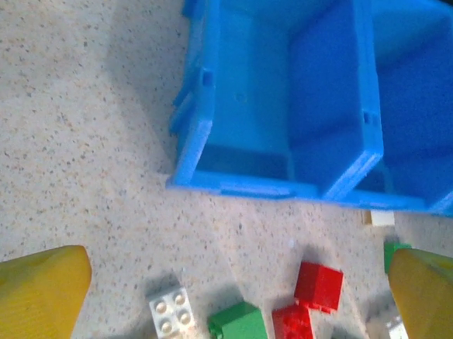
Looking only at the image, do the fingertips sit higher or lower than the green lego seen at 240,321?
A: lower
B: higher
B: higher

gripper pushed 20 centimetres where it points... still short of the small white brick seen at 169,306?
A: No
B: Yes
A: No

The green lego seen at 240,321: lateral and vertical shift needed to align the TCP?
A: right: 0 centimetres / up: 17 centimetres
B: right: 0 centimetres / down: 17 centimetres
B: right: 0 centimetres / down: 17 centimetres

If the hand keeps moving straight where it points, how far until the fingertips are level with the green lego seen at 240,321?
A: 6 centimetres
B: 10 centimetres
B: 10 centimetres

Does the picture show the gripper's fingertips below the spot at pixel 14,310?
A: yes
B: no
B: no

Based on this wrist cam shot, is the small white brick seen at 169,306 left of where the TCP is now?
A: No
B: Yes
B: Yes

